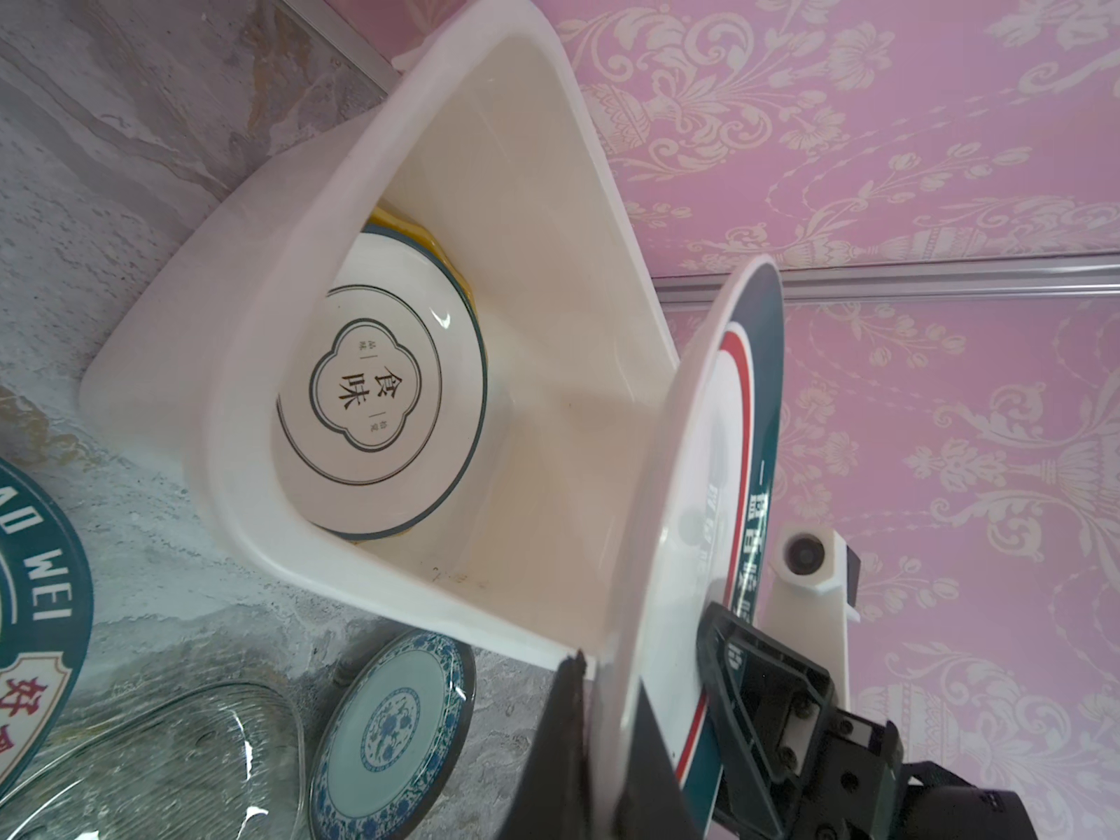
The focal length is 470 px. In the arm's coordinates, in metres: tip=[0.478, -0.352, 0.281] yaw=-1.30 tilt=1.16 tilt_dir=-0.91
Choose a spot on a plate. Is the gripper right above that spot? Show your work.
Plate: at (383, 395)
Spot straight below the gripper: (331, 594)
Error right in the picture ≈ 0.137 m
Error up in the picture ≈ 0.038 m
Picture right, in the arm's axes = (cos(yaw), sin(yaw)) = (cos(-1.30), sin(-1.30)) = (0.267, -0.964)
Picture up, in the arm's axes = (-sin(yaw), cos(yaw)) = (0.964, 0.267)
Move = error right × picture right + error up × picture up = 0.137 × (0.267, -0.964) + 0.038 × (0.964, 0.267) = (0.073, -0.122) m
Goal = tip + move = (0.478, -0.352) + (0.073, -0.122) = (0.551, -0.474) m
Distance to move = √(0.073² + (-0.122)²) = 0.142 m
Lined up (within 0.02 m)? 0.142 ≥ 0.02, so no
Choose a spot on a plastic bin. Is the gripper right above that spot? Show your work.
Plastic bin: at (490, 124)
Spot straight below the gripper: (331, 594)
Error right in the picture ≈ 0.125 m
Error up in the picture ≈ 0.171 m
Picture right, in the arm's axes = (cos(yaw), sin(yaw)) = (cos(-1.30), sin(-1.30)) = (0.267, -0.964)
Picture up, in the arm's axes = (-sin(yaw), cos(yaw)) = (0.964, 0.267)
Move = error right × picture right + error up × picture up = 0.125 × (0.267, -0.964) + 0.171 × (0.964, 0.267) = (0.198, -0.075) m
Goal = tip + move = (0.478, -0.352) + (0.198, -0.075) = (0.676, -0.427) m
Distance to move = √(0.198² + (-0.075)²) = 0.212 m
Lined up (within 0.02 m)? 0.212 ≥ 0.02, so no
